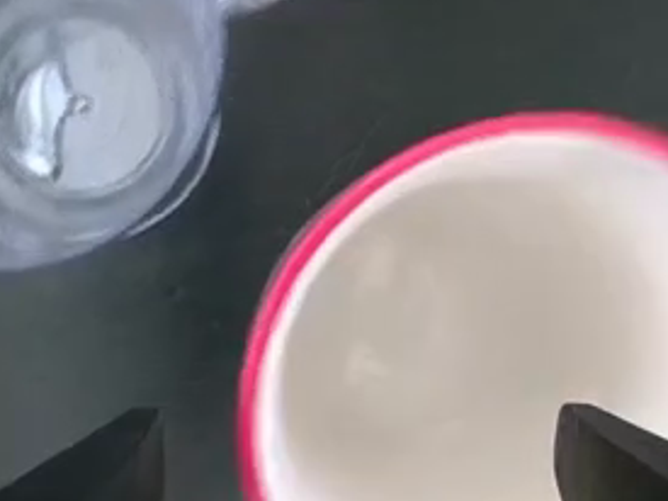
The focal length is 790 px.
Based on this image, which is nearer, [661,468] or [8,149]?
[661,468]

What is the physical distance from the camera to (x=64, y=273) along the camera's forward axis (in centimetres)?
20.4

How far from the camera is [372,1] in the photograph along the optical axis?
213mm

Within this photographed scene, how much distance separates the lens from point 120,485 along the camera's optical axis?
0.085 metres

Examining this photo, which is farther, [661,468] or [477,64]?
[477,64]

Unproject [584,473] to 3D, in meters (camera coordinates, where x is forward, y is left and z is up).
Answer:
(0.098, -0.031, -0.028)

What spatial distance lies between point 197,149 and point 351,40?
50 mm

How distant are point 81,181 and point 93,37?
3.6 cm

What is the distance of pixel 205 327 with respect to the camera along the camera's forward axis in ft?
0.685

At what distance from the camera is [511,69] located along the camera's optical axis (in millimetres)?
217

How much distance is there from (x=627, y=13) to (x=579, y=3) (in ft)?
0.045

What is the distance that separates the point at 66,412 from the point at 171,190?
0.214ft

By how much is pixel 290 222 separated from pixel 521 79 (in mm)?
73

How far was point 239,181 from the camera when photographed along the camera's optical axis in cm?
21.0

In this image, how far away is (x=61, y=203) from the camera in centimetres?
19.8

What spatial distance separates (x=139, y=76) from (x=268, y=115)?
0.034 m

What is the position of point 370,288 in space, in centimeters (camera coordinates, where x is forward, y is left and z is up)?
(20.3, -0.9, -1.0)

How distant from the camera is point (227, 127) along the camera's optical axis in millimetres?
209

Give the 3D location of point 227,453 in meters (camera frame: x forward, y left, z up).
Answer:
(0.209, 0.029, -0.055)

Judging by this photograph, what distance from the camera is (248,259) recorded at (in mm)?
210
